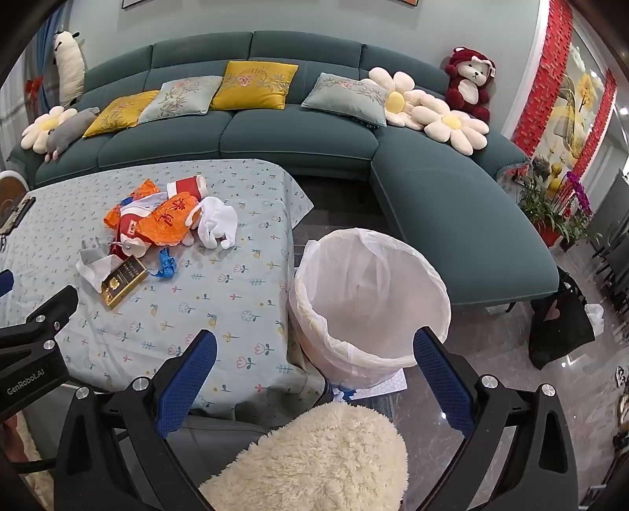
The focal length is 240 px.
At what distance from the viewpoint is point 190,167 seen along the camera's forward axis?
1.799 ft

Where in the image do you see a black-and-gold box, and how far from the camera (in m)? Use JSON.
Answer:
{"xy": [122, 284], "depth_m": 0.295}

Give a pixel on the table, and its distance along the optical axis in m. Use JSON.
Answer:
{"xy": [220, 315], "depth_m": 0.312}

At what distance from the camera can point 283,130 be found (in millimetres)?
920

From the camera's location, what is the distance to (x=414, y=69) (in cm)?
116.7

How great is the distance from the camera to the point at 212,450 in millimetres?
196

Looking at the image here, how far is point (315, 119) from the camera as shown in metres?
0.977

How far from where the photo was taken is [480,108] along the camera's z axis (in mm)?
1216

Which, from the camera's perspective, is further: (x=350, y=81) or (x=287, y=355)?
(x=350, y=81)

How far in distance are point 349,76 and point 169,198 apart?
1.392m

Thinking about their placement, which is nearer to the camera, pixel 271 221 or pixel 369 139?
pixel 271 221

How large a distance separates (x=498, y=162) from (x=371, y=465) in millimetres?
1546

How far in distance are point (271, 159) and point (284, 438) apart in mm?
1011

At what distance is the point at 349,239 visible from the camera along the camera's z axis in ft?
1.382

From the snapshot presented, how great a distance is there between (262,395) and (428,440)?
67.5 centimetres

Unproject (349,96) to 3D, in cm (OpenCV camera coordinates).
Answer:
(16.3, -82.8, 98.8)

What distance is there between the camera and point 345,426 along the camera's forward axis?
7.13 inches

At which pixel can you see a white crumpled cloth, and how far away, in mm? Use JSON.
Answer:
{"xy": [216, 222], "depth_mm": 381}

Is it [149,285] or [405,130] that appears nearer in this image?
[149,285]

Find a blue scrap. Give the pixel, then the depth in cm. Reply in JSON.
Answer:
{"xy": [166, 266], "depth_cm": 32.9}

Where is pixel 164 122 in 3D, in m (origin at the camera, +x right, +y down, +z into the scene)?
(-0.745, -0.699, 0.871)

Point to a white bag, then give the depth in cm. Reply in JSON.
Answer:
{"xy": [369, 299], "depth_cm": 51.2}

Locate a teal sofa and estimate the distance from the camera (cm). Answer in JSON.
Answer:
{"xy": [452, 204], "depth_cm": 68.4}
